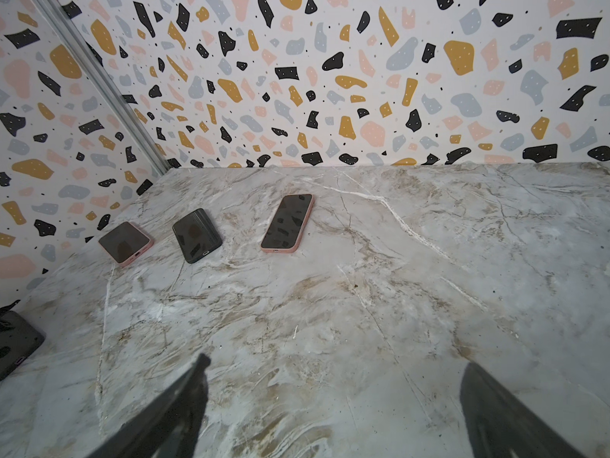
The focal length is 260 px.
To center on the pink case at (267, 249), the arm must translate left.
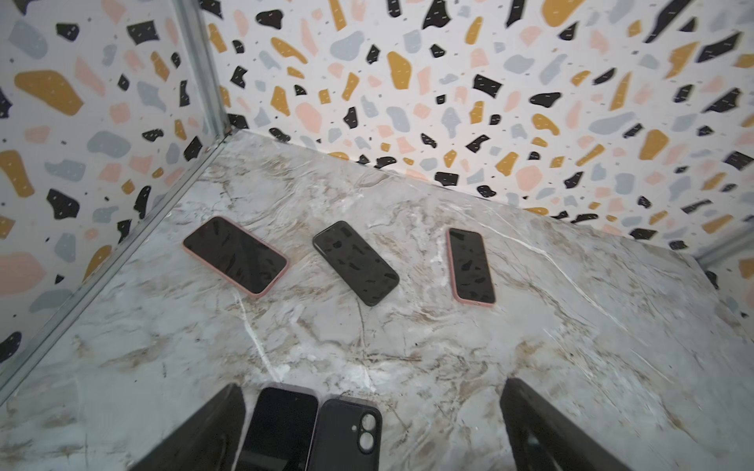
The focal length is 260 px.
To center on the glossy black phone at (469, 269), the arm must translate right.
